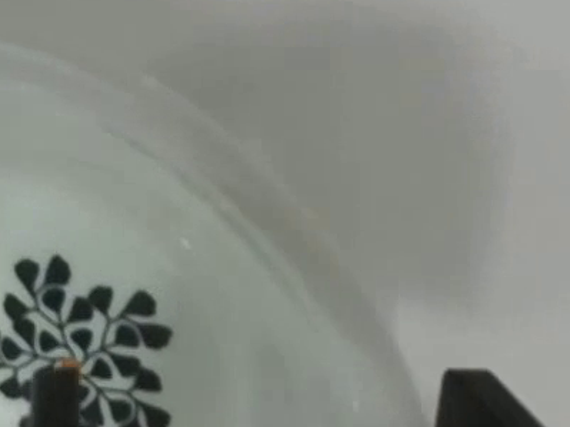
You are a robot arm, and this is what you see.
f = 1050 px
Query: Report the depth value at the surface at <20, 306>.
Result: 18 centimetres
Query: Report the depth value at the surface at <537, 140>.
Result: 18 centimetres
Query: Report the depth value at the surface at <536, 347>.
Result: 18 centimetres
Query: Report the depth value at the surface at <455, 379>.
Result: 16 centimetres
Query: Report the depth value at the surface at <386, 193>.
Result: 18 centimetres
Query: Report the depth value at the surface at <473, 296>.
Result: 18 centimetres
